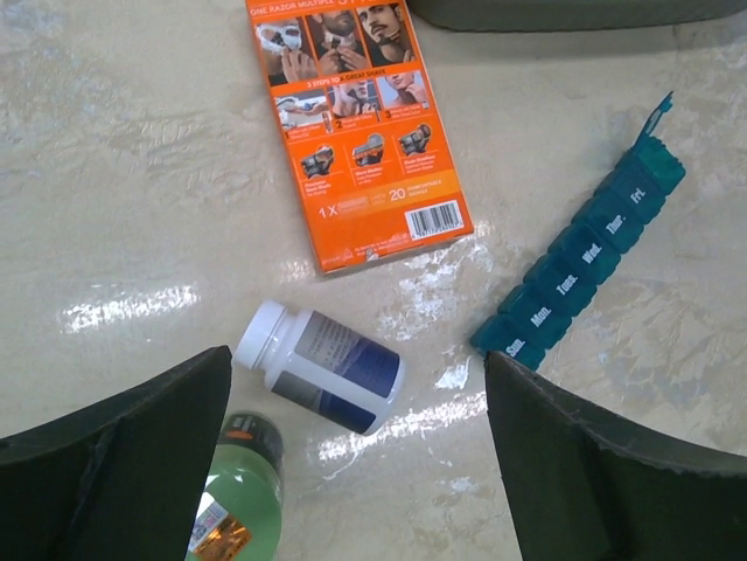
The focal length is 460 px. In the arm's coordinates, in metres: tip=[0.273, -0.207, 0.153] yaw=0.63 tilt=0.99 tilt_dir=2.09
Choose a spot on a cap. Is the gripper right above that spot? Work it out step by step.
Cap: pixel (252, 345)
Where the gripper would land: (333, 355)
Gap right in the image ≈ -0.041 m
Gap up in the image ≈ 0.005 m
Image right, in the arm's axes = (cos(yaw), sin(yaw)) = (cos(0.63), sin(0.63)) = (0.808, 0.589)
Image up, in the arm's axes = (-sin(yaw), cos(yaw)) = (-0.589, 0.808)
Move = gap right * image right + gap up * image up = -0.041 * (0.808, 0.589) + 0.005 * (-0.589, 0.808) = (-0.036, -0.020) m
Target = tip + move = (0.273, -0.207) + (-0.036, -0.020) = (0.237, -0.227) m
Distance to move = sqrt((-0.036)^2 + (-0.020)^2) = 0.041 m
Lined up (within 0.02 m)? 0.041 >= 0.02, so no
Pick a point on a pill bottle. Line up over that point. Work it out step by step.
Pill bottle: pixel (318, 362)
Where the gripper would land: (333, 355)
Gap right in the image ≈ -0.008 m
Gap up in the image ≈ -0.004 m
Image right, in the arm's axes = (cos(yaw), sin(yaw)) = (cos(0.63), sin(0.63)) = (0.808, 0.589)
Image up, in the arm's axes = (-sin(yaw), cos(yaw)) = (-0.589, 0.808)
Move = gap right * image right + gap up * image up = -0.008 * (0.808, 0.589) + (-0.004) * (-0.589, 0.808) = (-0.004, -0.008) m
Target = tip + move = (0.273, -0.207) + (-0.004, -0.008) = (0.269, -0.215) m
Distance to move = sqrt((-0.004)^2 + (-0.008)^2) = 0.009 m
Lined up before moving (within 0.02 m)? 0.009 < 0.02, so yes
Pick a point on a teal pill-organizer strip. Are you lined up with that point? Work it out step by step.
Teal pill-organizer strip: pixel (535, 314)
Where the gripper would land: (333, 355)
Gap right in the image ≈ 0.129 m
Gap up in the image ≈ 0.025 m
Image right, in the arm's axes = (cos(yaw), sin(yaw)) = (cos(0.63), sin(0.63)) = (0.808, 0.589)
Image up, in the arm's axes = (-sin(yaw), cos(yaw)) = (-0.589, 0.808)
Move = gap right * image right + gap up * image up = 0.129 * (0.808, 0.589) + 0.025 * (-0.589, 0.808) = (0.090, 0.096) m
Target = tip + move = (0.273, -0.207) + (0.090, 0.096) = (0.363, -0.111) m
Distance to move = sqrt(0.090^2 + 0.096^2) = 0.132 m
Lined up (within 0.02 m)? 0.132 >= 0.02, so no
